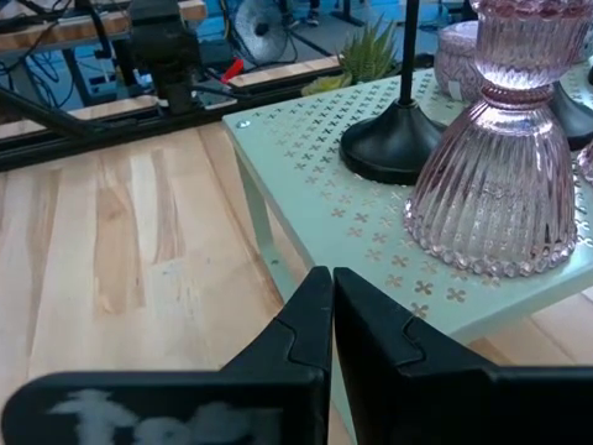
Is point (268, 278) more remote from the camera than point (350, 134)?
Yes.

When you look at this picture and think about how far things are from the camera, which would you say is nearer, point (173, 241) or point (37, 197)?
Point (173, 241).

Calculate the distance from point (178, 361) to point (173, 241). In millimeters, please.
140mm.

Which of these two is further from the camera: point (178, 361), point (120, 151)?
Point (120, 151).

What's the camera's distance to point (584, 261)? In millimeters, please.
153mm.

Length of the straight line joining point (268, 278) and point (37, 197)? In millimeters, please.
332mm.

